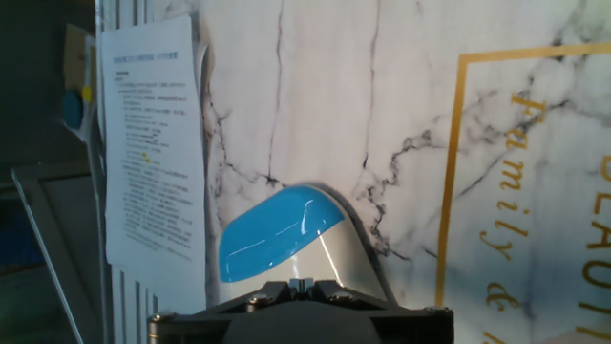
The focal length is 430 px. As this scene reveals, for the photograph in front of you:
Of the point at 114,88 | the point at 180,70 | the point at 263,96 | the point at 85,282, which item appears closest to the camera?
the point at 263,96

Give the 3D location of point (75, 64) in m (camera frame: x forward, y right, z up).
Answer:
(1.577, -0.846, 0.376)

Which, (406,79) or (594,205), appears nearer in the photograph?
(594,205)

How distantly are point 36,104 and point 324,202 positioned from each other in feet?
5.452

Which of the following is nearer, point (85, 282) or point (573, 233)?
point (573, 233)

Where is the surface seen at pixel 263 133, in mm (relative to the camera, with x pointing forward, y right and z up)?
(364, -38, 29)

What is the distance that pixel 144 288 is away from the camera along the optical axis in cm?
53.6

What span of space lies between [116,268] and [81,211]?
48.6 cm

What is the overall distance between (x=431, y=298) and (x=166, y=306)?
0.333 m

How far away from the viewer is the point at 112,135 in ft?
1.764

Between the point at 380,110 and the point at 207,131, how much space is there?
0.190 m

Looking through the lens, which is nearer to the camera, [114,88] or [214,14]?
[214,14]

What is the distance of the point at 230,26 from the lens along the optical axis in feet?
1.228

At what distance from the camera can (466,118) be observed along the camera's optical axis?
253 mm

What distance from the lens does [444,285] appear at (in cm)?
27.3

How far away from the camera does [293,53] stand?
332mm

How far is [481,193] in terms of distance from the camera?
25.1 centimetres

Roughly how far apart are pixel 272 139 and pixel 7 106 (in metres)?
1.581

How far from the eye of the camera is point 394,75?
279 millimetres

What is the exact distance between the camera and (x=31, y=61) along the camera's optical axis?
1554 mm

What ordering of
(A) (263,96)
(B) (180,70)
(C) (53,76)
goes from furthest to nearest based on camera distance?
1. (C) (53,76)
2. (B) (180,70)
3. (A) (263,96)

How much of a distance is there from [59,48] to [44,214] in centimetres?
93.6

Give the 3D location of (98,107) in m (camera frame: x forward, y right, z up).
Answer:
(0.558, -0.270, 0.078)
